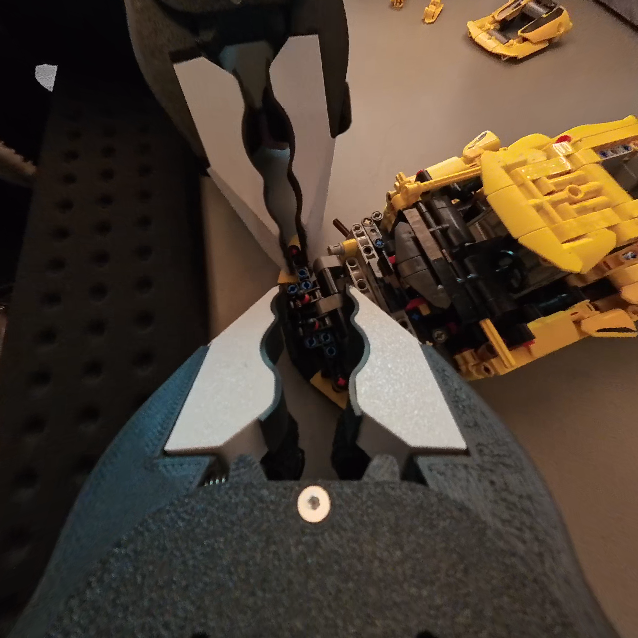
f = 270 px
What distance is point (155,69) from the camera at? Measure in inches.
About 4.5 in

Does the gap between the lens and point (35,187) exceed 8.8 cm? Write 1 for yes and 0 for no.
1

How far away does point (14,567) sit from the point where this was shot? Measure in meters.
About 0.105 m

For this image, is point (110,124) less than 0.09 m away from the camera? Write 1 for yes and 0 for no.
0

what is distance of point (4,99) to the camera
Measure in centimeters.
About 19.2 cm

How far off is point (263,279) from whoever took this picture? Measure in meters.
About 0.177 m

